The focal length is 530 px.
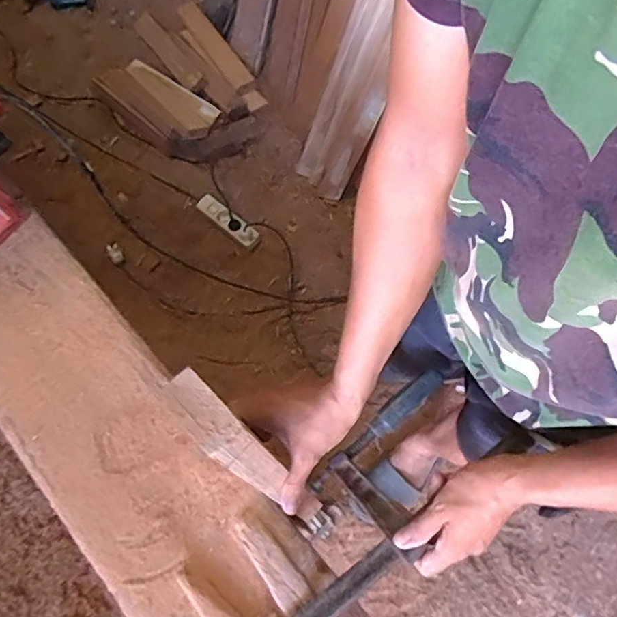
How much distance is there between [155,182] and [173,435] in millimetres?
1158

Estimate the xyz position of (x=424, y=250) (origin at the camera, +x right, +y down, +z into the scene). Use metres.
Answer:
(0.101, -0.051, 0.460)

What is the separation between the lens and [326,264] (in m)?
1.47

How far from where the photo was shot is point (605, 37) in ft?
0.66

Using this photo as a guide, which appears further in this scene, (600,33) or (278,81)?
(278,81)

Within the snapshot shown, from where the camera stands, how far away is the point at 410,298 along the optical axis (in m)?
0.49

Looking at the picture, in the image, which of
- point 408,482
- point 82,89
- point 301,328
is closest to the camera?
point 408,482

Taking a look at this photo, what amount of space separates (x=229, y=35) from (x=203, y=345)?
102.3 cm

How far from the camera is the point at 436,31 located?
325 millimetres

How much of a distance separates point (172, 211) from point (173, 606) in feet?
3.95

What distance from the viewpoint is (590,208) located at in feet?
0.87

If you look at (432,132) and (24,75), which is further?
(24,75)

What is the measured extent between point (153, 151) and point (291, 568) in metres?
1.42

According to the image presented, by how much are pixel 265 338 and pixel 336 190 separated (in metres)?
0.47

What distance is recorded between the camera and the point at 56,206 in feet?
4.92

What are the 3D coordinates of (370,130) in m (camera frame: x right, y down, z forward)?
(0.158, -0.458, 1.353)

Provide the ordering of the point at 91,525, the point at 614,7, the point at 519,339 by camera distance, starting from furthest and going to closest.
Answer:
the point at 91,525 > the point at 519,339 > the point at 614,7

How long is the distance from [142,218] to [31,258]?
2.645ft

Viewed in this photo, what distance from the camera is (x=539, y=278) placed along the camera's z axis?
1.015 feet

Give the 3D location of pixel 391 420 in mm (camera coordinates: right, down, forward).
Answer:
(105, 141, 670)

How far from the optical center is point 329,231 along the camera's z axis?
4.897 feet

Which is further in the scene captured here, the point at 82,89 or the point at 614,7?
the point at 82,89

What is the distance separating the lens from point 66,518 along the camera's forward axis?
2.049 feet
